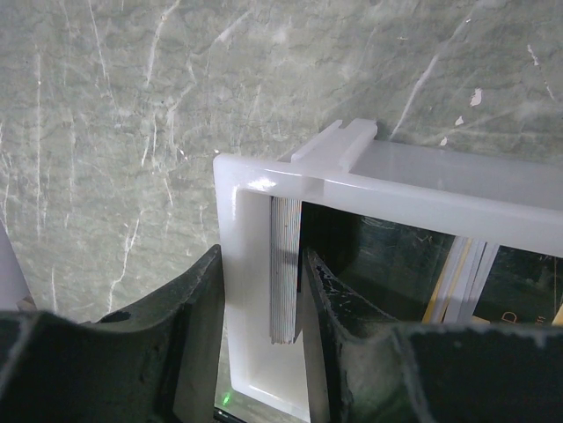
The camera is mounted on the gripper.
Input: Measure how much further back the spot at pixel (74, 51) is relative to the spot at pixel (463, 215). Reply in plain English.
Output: 0.136 m behind.
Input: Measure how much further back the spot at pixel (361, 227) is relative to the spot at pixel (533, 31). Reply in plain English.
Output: 0.048 m behind.
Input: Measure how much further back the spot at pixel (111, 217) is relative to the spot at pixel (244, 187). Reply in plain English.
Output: 0.170 m behind.
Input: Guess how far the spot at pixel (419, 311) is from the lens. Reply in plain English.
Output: Depth: 0.179 m.
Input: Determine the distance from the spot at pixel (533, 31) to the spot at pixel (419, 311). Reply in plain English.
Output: Roughly 0.131 m.
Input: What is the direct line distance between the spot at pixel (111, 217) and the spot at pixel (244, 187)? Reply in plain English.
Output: Roughly 0.213 m.
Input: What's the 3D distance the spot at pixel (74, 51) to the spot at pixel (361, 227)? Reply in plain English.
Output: Around 0.212 m, point to point.
